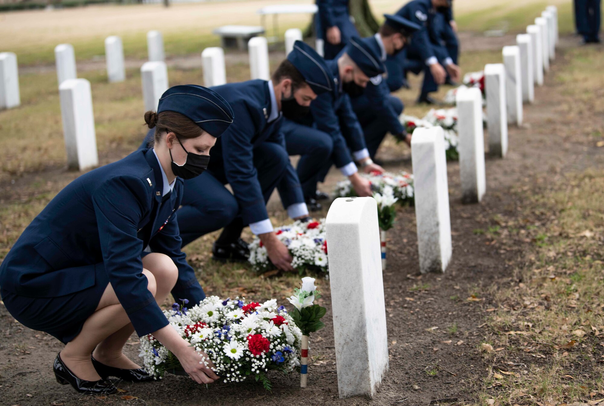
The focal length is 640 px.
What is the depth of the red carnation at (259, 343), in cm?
289.1
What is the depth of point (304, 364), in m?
2.986
